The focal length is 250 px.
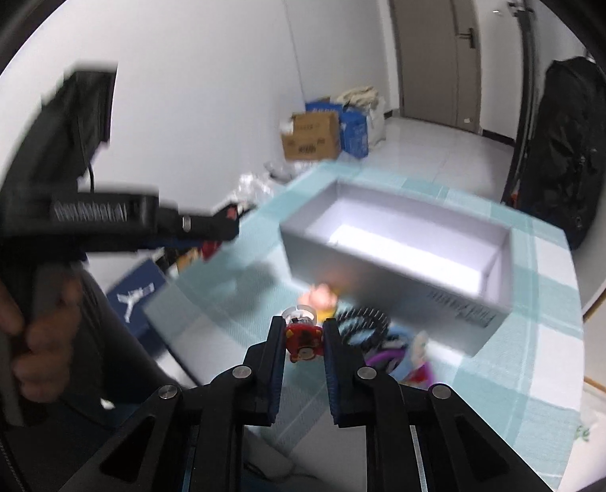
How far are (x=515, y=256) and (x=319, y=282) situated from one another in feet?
0.736

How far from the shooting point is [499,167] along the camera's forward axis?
1.212 metres

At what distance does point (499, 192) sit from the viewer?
3.261 feet

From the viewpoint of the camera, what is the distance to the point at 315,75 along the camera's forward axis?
4.033ft

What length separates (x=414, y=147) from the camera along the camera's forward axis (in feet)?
4.977

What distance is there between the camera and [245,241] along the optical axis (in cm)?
28.1

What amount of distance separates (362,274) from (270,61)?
1.256 m

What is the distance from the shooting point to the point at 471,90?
1.500 m

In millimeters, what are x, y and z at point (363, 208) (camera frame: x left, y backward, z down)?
(-63, -249, -39)

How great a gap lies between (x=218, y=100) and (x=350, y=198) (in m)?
0.939

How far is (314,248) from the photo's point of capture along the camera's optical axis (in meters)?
0.181

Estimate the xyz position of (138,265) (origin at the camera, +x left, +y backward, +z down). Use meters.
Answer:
(0.633, -0.793, 0.066)

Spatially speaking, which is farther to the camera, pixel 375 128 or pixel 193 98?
pixel 375 128

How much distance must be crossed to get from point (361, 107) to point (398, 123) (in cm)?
97.1

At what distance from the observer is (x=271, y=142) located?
118.9 centimetres

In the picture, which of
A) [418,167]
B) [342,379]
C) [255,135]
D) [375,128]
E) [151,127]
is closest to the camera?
[342,379]

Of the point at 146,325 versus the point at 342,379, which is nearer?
the point at 342,379

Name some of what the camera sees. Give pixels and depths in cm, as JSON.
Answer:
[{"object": "small red charm", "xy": [304, 339], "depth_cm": 11.2}, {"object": "box", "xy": [394, 272], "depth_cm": 14.5}, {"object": "pinkish-yellow blob", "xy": [322, 298], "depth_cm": 18.3}]
